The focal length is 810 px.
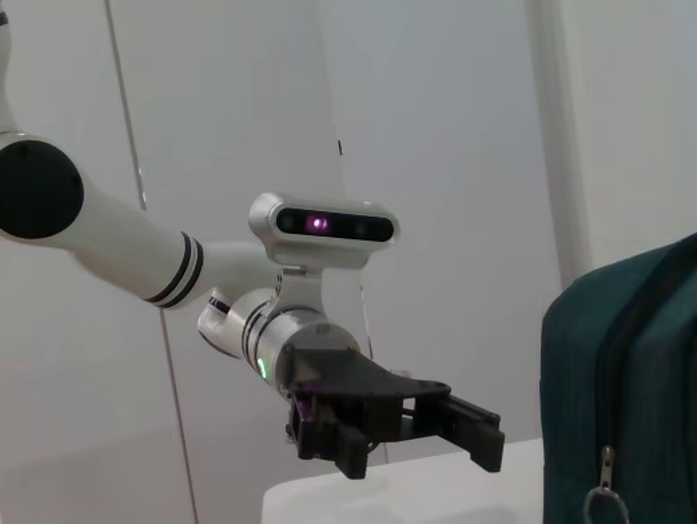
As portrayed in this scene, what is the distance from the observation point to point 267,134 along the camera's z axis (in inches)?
62.49

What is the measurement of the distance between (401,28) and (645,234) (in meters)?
0.616

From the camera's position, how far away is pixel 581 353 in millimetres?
400

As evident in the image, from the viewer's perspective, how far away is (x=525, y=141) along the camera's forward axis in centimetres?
148.4

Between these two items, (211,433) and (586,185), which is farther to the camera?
(211,433)

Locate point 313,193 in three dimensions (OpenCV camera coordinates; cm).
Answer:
(-7.0, -13.6, 160.0)

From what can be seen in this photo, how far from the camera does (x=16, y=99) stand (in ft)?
5.215

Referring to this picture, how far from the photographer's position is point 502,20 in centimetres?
145.8

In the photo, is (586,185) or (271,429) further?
(271,429)

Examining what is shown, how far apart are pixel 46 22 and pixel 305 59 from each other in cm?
49.2

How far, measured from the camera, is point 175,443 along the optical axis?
1667 mm

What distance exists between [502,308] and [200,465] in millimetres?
695

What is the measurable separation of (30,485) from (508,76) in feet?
4.059

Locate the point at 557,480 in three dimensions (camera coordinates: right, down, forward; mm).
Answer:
(109, 114, 419)

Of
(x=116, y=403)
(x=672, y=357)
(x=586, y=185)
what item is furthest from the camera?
(x=116, y=403)

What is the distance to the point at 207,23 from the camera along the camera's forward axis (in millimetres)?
1561

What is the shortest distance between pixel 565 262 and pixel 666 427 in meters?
1.176

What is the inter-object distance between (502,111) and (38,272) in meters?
0.950

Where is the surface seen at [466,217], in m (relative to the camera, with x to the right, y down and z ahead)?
(0.224, -0.085, 1.524)

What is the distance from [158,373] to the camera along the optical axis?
1.650 m

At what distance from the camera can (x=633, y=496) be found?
380mm

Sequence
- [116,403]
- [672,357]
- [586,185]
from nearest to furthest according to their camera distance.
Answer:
[672,357] < [586,185] < [116,403]
